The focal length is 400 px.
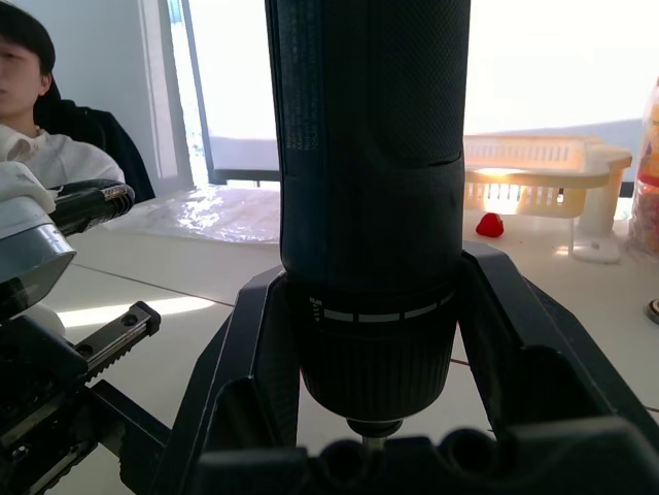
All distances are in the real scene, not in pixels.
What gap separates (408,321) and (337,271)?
1.7 centimetres

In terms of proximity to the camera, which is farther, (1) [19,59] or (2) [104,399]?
(1) [19,59]

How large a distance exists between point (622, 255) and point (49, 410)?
524 millimetres

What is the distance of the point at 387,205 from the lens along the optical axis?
0.070 m

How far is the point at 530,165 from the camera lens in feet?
1.981

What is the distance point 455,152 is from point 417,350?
40 mm

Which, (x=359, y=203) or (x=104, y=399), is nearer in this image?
(x=359, y=203)

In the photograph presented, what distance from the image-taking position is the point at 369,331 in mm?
78

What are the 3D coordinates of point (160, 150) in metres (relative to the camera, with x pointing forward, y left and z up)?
(1.133, 0.488, 0.286)

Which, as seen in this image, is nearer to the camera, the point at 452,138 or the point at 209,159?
the point at 452,138

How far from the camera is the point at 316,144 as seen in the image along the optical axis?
0.069 meters

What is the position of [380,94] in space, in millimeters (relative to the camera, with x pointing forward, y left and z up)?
(64, -8, 25)

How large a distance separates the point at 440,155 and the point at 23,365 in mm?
133

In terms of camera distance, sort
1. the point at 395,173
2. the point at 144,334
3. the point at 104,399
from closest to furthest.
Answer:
1. the point at 395,173
2. the point at 104,399
3. the point at 144,334

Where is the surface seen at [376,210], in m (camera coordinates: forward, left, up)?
(0.070, -0.008, 0.007)

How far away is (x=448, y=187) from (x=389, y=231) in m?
0.014

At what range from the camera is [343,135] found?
67mm

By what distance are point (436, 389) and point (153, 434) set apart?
83 mm

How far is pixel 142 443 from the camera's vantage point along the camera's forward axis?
4.66 inches

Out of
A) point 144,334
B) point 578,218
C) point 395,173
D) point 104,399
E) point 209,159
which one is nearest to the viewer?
point 395,173

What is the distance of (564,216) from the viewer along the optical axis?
0.423 metres

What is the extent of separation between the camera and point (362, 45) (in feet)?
0.203

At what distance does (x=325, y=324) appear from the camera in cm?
8.0
